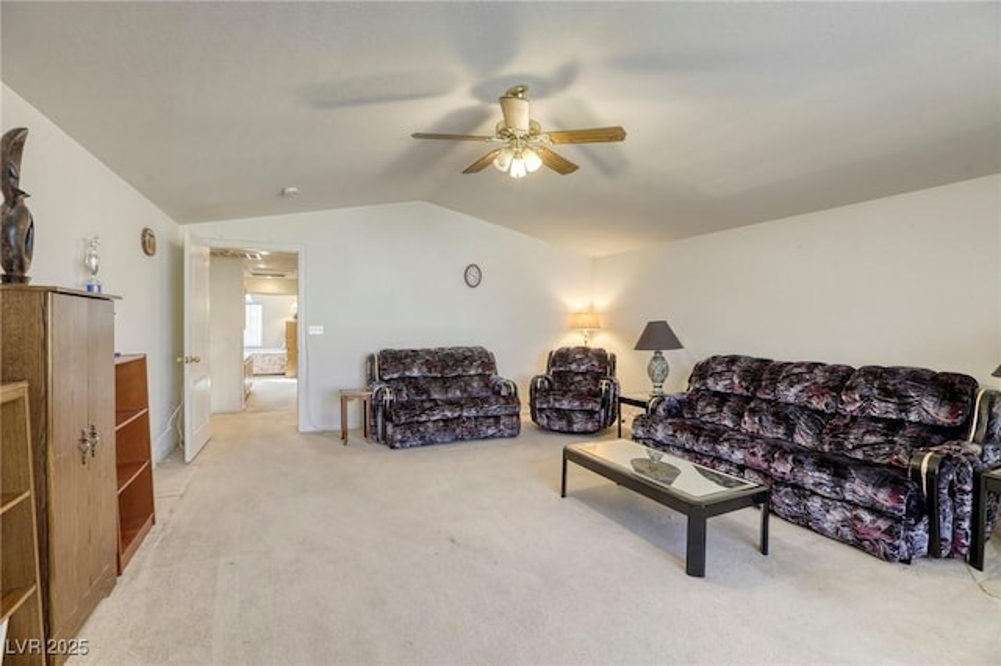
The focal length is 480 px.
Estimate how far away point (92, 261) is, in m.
2.662
